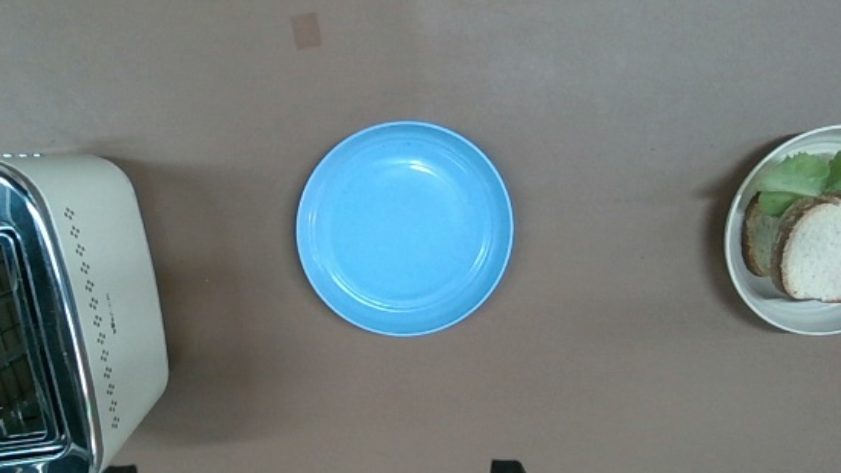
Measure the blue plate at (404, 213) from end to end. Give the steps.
Actual size: about 19.8 cm
Endpoints: (327, 305), (481, 151)
Size in pixels = sqrt((481 - 327)^2 + (305 - 151)^2) = 218 px
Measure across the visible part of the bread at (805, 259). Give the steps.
Actual size: about 8.9 cm
Endpoints: (805, 199), (805, 299)
Size in pixels = 299 - 199 = 100 px
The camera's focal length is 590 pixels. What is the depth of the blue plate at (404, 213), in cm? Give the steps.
Depth = focal length * actual size / size in pixels = 590 * 19.8 / 218 = 53.6 cm
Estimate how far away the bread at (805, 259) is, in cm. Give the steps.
Depth = focal length * actual size / size in pixels = 590 * 8.9 / 100 = 52.5 cm
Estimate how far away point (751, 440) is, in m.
0.61
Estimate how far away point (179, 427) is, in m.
0.60
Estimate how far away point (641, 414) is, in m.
0.60
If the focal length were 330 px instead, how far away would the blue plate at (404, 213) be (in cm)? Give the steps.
Depth = focal length * actual size / size in pixels = 330 * 19.8 / 218 = 30.0 cm
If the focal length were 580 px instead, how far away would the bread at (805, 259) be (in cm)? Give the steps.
Depth = focal length * actual size / size in pixels = 580 * 8.9 / 100 = 51.6 cm
